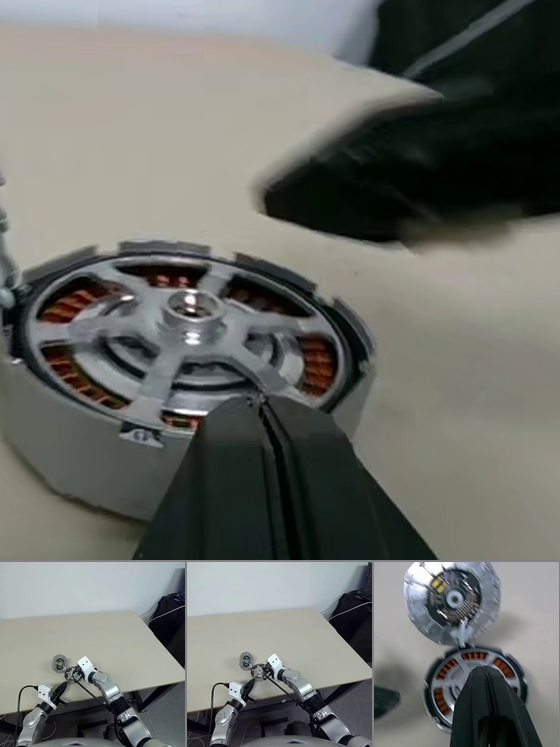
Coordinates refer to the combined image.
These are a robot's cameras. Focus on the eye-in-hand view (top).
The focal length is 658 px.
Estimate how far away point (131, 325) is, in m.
0.161
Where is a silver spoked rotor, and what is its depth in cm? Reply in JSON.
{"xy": [191, 320], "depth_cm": 16.1}
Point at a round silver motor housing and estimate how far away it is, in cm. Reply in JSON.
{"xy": [179, 381], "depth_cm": 14.9}
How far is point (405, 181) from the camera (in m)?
0.123
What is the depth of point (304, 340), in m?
0.173
